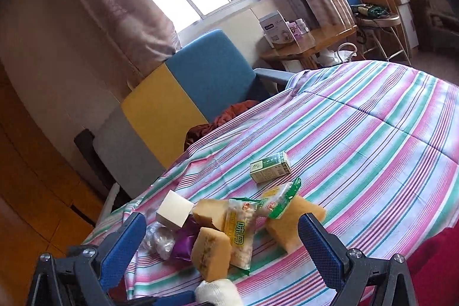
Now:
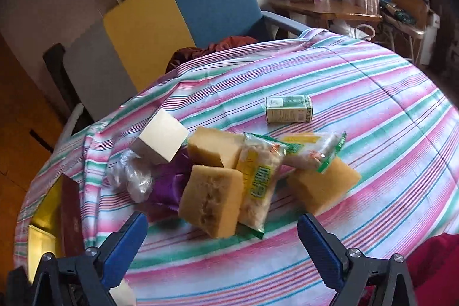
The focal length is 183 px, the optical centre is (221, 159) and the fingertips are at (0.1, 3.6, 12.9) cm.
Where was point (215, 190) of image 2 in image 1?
[207, 243]
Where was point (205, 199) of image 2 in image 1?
[203, 253]
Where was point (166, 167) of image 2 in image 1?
[182, 231]
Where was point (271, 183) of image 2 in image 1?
[248, 232]
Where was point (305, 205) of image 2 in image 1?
[281, 245]
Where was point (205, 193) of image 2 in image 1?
[203, 248]
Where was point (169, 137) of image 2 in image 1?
[178, 209]
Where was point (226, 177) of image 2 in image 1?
[210, 234]
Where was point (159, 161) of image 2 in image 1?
[176, 228]
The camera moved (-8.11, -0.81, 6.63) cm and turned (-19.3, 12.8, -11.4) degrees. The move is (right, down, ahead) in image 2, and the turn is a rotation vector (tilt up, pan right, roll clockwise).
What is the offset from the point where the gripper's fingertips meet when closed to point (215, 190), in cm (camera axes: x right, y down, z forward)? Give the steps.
Same point in image 1: (207, 243)
Lens distortion: small
With the camera's turn undone = (207, 243) rotated by (19.3, -12.8, 11.4) degrees = (157, 170)
Shift in x = 157 − 215 = -58 px
Pixels from centre = 157 − 221 = -64 px
Depth = (focal length × move right − pixels from centre × move ahead) / shift = (183 × (-8.11) − (-64) × 6.63) / (-58) = (-1484.13 − (-424.32)) / (-58) = -1059.81 / (-58) = 18.3 cm
Right of the camera = (x − centre x) × depth / focal length = (215 − 221) × 18.3 / 183 = -0.6 cm
Down from the camera = (y − centre y) × depth / focal length = (190 − 159) × 18.3 / 183 = 3.1 cm
Offset = (right, down, depth) − fingertips = (-0.6, 3.1, 18.3) − (0.1, 3.6, 12.9) = (-0.7, -0.5, 5.4) cm
Between the fingers? no
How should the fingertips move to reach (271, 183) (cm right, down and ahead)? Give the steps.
Same point in image 1: (248, 232)
Lens distortion: small
With the camera's turn undone = (248, 232) rotated by (19.3, -12.8, 11.4) degrees = (198, 167)
Shift in x = 198 − 271 = -73 px
Pixels from centre = 198 − 221 = -23 px
Depth = (focal length × move right − pixels from centre × move ahead) / shift = (183 × (-8.11) − (-23) × 6.63) / (-73) = (-1484.13 − (-152.49)) / (-73) = -1331.64 / (-73) = 18.2 cm
Right of the camera ≈ 5.2 cm
Down from the camera ≈ 2.4 cm
Offset = (right, down, depth) − fingertips = (5.2, 2.4, 18.2) − (0.1, 3.6, 12.9) = (5.1, -1.2, 5.3) cm
Between the fingers? no
